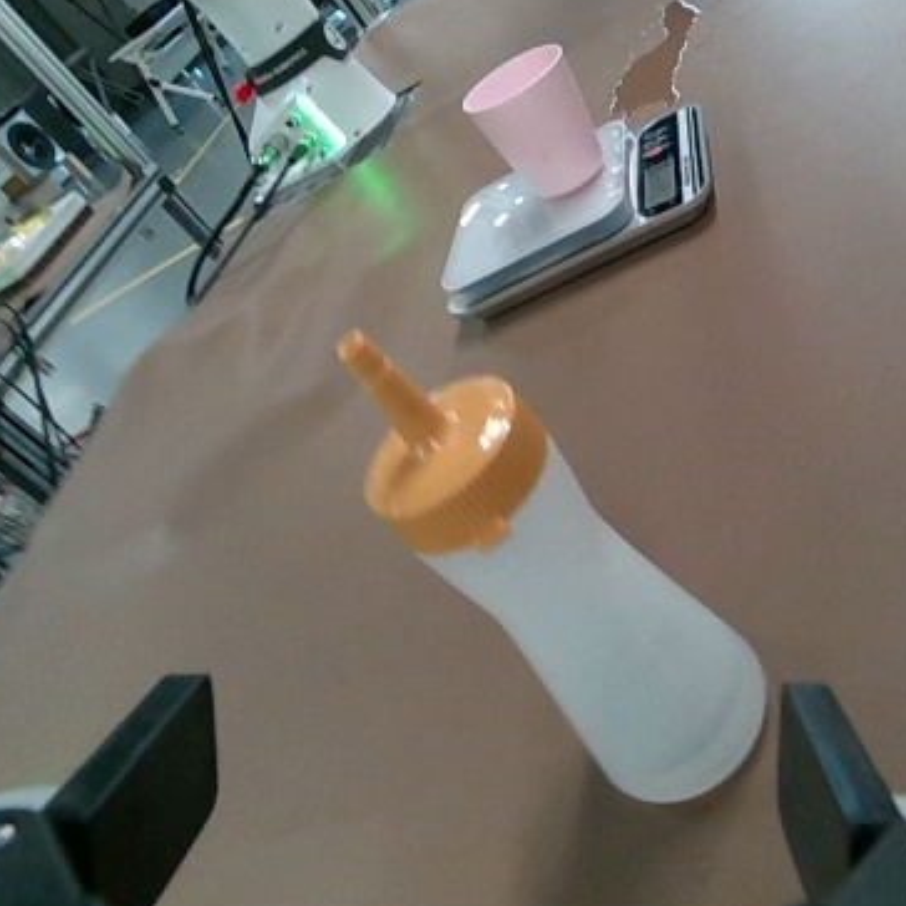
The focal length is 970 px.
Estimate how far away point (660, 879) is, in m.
0.316
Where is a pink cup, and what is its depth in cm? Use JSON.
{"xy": [526, 108], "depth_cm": 61.8}
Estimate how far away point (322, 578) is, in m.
0.555
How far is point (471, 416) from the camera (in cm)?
26.0
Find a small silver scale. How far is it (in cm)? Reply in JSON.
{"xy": [521, 245], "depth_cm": 65.3}
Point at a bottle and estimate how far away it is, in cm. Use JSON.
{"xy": [653, 680], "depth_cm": 28.9}
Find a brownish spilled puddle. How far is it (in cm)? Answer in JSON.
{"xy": [648, 85], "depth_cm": 84.2}
